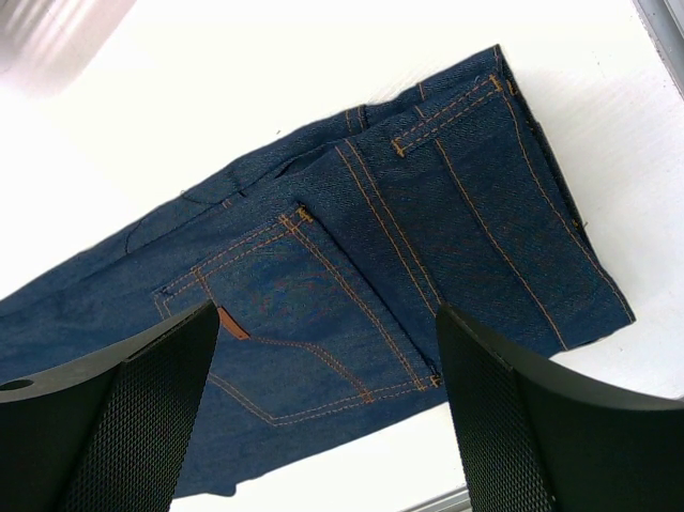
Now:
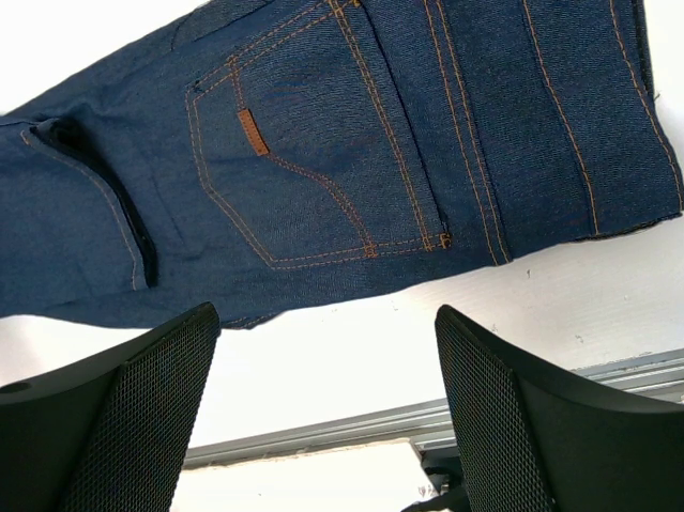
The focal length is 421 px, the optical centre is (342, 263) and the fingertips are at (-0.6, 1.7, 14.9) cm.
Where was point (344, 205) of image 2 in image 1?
[333, 364]
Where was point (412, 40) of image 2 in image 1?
[370, 240]
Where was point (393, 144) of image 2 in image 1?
[369, 314]
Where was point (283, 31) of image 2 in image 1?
[243, 246]
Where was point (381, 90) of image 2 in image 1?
[348, 278]
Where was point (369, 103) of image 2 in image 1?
[339, 288]
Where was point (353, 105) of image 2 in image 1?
[324, 292]
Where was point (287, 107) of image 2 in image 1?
[260, 301]
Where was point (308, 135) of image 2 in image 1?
[286, 319]
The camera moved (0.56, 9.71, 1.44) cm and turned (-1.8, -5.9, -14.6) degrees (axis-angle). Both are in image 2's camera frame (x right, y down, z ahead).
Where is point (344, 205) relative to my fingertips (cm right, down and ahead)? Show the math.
Same point in image 1: (333, 364)
Lens distortion: small
With the camera's turn undone = (333, 364) rotated by (1.8, 5.9, 14.6) degrees = (352, 350)
Disparity in y = 350 − 205 = 145 px
Pixels from centre = 350 − 263 = 87 px
Depth = (focal length × move down − pixels from centre × move ahead) / disparity = (421 × 9.71 − 87 × 1.44) / 145 = (4087.91 − 125.28) / 145 = 3962.63 / 145 = 27.3 cm
Right of the camera = (x − centre x) × depth / focal length = (344 − 342) × 27.3 / 421 = 0.1 cm
Down from the camera = (y − centre y) × depth / focal length = (205 − 263) × 27.3 / 421 = -3.8 cm
Offset = (right, down, depth) − fingertips = (0.1, -3.8, 27.3) − (-0.6, 1.7, 14.9) = (0.7, -5.5, 12.4) cm
Would the fingertips close on that exact spot? no
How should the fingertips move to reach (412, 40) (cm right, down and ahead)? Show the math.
Same point in image 1: (370, 240)
Lens distortion: small
With the camera's turn undone = (370, 240) rotated by (1.8, 5.9, 14.6) degrees = (420, 240)
Disparity in y = 240 − 40 = 200 px
Pixels from centre = 240 − 263 = -23 px
Depth = (focal length × move down − pixels from centre × move ahead) / disparity = (421 × 9.71 − (-23) × 1.44) / 200 = (4087.91 − (-33.12)) / 200 = 4121.03 / 200 = 20.6 cm
Right of the camera ≈ 3.5 cm
Down from the camera ≈ -11.1 cm
Offset = (right, down, depth) − fingertips = (3.5, -11.1, 20.6) − (-0.6, 1.7, 14.9) = (4.1, -12.8, 5.7) cm
Would the fingertips close on that exact spot? no
